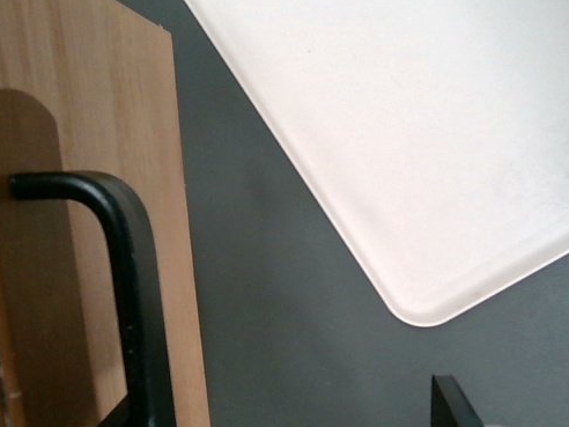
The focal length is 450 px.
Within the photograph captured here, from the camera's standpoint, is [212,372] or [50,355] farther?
[212,372]

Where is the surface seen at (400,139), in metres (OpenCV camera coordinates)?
(0.094, -0.060, 0.356)

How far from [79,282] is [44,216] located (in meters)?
0.03

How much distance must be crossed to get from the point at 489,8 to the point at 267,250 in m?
0.26

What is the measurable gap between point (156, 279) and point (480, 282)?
311mm

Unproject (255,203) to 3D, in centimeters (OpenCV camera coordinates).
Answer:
(-2.5, -0.9, 39.3)

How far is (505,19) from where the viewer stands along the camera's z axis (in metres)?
0.33

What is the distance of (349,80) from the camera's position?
0.36m

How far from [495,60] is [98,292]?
319 mm

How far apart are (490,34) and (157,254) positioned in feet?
0.95

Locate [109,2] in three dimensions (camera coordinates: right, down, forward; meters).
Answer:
(-0.072, -0.087, 0.192)

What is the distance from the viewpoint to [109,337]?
16.4 centimetres

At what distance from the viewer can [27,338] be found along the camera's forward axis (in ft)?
0.41

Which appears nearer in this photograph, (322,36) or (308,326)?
(322,36)

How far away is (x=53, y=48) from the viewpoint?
156 mm

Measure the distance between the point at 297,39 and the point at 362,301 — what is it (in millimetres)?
225

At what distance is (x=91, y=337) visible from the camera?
15.4cm

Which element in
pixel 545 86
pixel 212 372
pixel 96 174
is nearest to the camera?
pixel 96 174

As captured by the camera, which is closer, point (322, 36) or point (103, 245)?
point (103, 245)

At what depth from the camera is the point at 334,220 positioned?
376mm

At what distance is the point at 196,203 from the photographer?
0.41m

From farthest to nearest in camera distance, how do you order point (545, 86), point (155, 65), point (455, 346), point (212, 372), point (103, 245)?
point (212, 372) → point (455, 346) → point (545, 86) → point (155, 65) → point (103, 245)

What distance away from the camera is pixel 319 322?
1.298 feet
